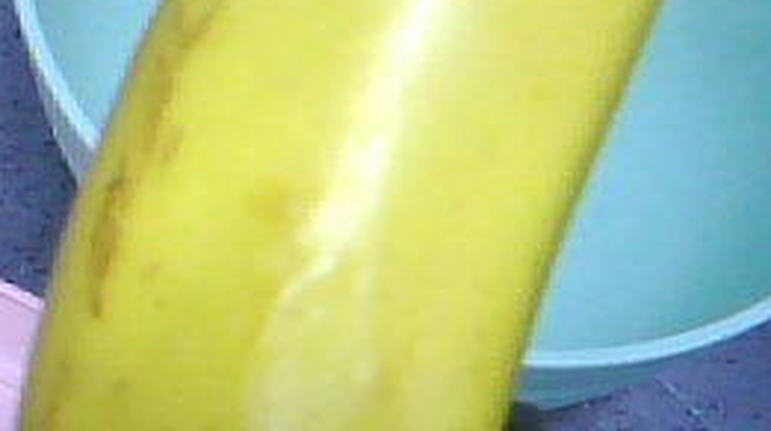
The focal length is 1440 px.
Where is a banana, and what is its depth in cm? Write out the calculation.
Location: (382, 63)
Endpoints: (72, 220), (522, 345)
Apparent span = sqrt((522 - 72)**2 + (345 - 220)**2) = 467 px
Physical span ~ 3.5 cm
Depth = focal length * physical span / apparent span = 1440 * 3.5 / 467 = 10.8 cm
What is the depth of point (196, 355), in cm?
10.0
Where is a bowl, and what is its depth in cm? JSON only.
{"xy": [757, 152], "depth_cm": 34.7}
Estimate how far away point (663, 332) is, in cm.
32.3
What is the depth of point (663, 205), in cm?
36.2
